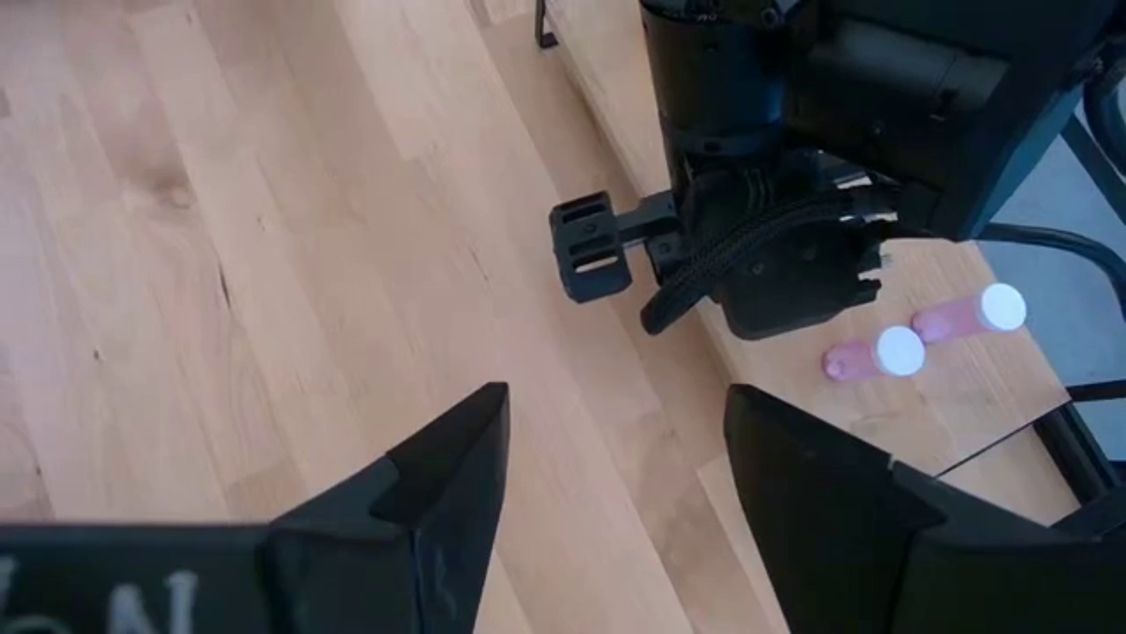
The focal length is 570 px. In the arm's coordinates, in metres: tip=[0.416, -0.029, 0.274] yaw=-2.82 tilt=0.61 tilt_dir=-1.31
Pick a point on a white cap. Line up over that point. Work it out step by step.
White cap: at (898, 351)
Going straight down, the gripper lands at: (558, 440)
Error right in the image ~ 0.176 m
Error up in the image ~ 0.045 m
Image right, in the arm's axes = (cos(yaw), sin(yaw)) = (cos(-2.82), sin(-2.82)) = (-0.949, -0.316)
Image up, in the arm's axes = (-sin(yaw), cos(yaw)) = (0.316, -0.949)
Move = error right * image right + error up * image up = 0.176 * (-0.949, -0.316) + 0.045 * (0.316, -0.949) = (-0.153, -0.098) m
Target = tip + move = (0.416, -0.029) + (-0.153, -0.098) = (0.263, -0.127) m
Length of the move = sqrt((-0.153)**2 + (-0.098)**2) = 0.182 m
Lined up already (within 0.02 m)? 0.182 >= 0.02, so no
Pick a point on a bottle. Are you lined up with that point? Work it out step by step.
Bottle: at (991, 310)
Going straight down, the gripper lands at: (558, 440)
Error right in the image ~ 0.236 m
Error up in the image ~ 0.068 m
Image right, in the arm's axes = (cos(yaw), sin(yaw)) = (cos(-2.82), sin(-2.82)) = (-0.949, -0.316)
Image up, in the arm's axes = (-sin(yaw), cos(yaw)) = (0.316, -0.949)
Move = error right * image right + error up * image up = 0.236 * (-0.949, -0.316) + 0.068 * (0.316, -0.949) = (-0.202, -0.139) m
Target = tip + move = (0.416, -0.029) + (-0.202, -0.139) = (0.214, -0.168) m
Length of the move = sqrt((-0.202)**2 + (-0.139)**2) = 0.245 m
Lined up (within 0.02 m)? 0.245 >= 0.02, so no
